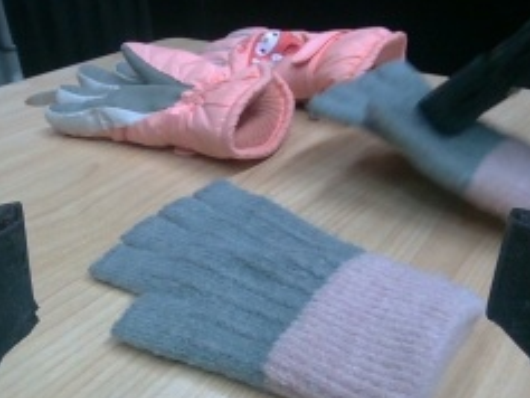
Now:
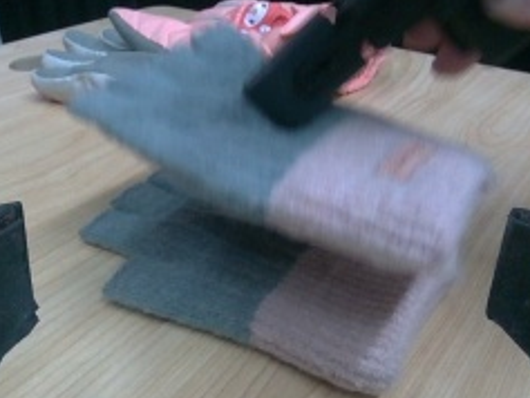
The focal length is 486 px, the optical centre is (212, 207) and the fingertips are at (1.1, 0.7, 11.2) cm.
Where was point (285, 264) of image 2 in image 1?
[300, 301]
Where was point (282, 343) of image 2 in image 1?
[298, 386]
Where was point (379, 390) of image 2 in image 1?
out of view
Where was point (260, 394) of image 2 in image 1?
out of view
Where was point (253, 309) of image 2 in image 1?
[267, 350]
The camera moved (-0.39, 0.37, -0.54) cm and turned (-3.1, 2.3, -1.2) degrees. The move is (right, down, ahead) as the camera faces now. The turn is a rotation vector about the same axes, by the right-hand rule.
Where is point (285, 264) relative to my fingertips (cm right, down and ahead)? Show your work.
Same point in image 1: (300, 301)
Lens distortion: small
Corrected for the turn = (300, 301) rotated by (3.1, -2.3, 1.2) degrees = (278, 275)
Shift in y = 275 − 264 = 11 px
Pixels from centre = 275 − 207 = 68 px
Depth = (focal length × move down − pixels from centre × move ahead) / shift = (486 × 0.37 − 68 × (-0.54)) / 11 = (179.82 − (-36.72)) / 11 = 216.54 / 11 = 19.7 cm
Right of the camera = (x − centre x) × depth / focal length = (285 − 212) × 19.7 / 486 = 3.0 cm
Down from the camera = (y − centre y) × depth / focal length = (264 − 207) × 19.7 / 486 = 2.3 cm
Offset = (right, down, depth) − fingertips = (3.0, 2.3, 19.7) − (1.1, 0.7, 11.2) = (1.9, 1.6, 8.5) cm
If I closed now, would that point be between the fingertips? no
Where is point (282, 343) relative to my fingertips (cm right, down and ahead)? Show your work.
Same point in image 1: (298, 386)
Lens distortion: small, but the shift is too small to rely on once the turn is undone
Depth by eye ≈ 16.9 cm
Right of the camera = (x − centre x) × depth / focal length = (282 − 212) × 16.9 / 486 = 2.4 cm
Down from the camera = (y − centre y) × depth / focal length = (343 − 207) × 16.9 / 486 = 4.7 cm
Offset = (right, down, depth) − fingertips = (2.4, 4.7, 16.9) − (1.1, 0.7, 11.2) = (1.3, 4.0, 5.7) cm
If I closed now, would that point be between the fingertips? no
